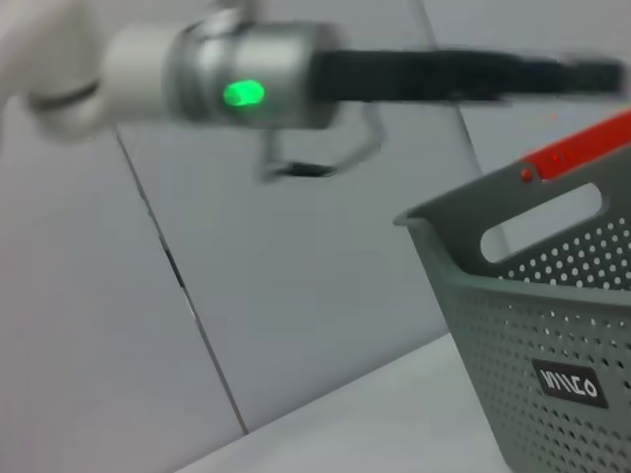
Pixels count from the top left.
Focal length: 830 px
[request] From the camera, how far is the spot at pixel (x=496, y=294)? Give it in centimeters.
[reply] Approx. 45.6 centimetres.
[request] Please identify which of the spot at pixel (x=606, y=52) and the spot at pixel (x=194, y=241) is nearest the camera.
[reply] The spot at pixel (x=606, y=52).
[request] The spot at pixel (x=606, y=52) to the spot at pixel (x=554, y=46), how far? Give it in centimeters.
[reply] Approx. 6.4 centimetres.
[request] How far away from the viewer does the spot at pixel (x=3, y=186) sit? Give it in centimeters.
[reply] Approx. 83.1 centimetres.
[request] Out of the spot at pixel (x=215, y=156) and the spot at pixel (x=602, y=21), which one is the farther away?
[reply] The spot at pixel (x=215, y=156).
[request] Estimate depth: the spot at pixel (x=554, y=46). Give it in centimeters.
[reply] Approx. 78.4 centimetres.
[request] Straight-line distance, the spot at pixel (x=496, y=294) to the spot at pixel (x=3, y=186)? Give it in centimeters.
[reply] Approx. 55.8 centimetres.
